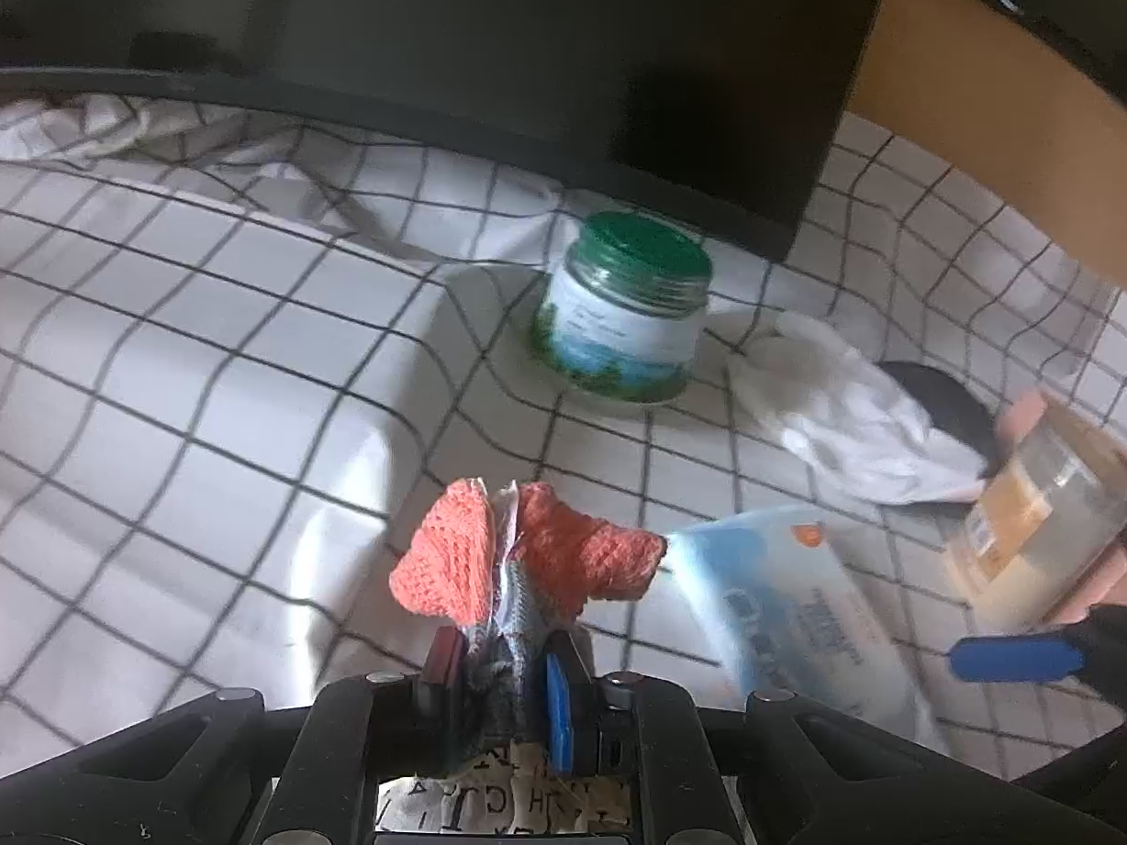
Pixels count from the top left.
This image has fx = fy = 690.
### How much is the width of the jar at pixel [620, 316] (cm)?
Approx. 7.4 centimeters.

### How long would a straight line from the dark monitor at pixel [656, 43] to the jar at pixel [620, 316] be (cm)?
Approx. 13.8 centimeters.

